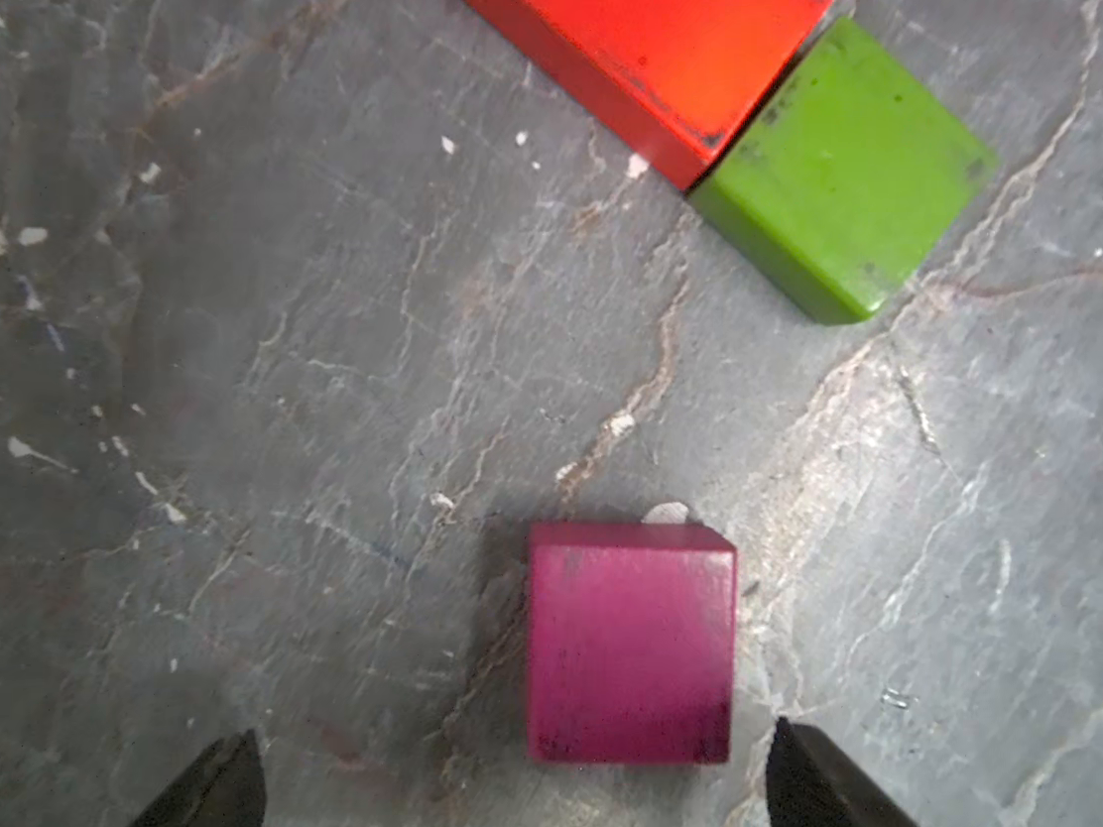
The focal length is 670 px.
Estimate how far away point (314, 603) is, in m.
0.111
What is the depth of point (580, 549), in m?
0.096
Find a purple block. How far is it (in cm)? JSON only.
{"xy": [634, 589], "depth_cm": 9.7}
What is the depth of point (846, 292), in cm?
9.7
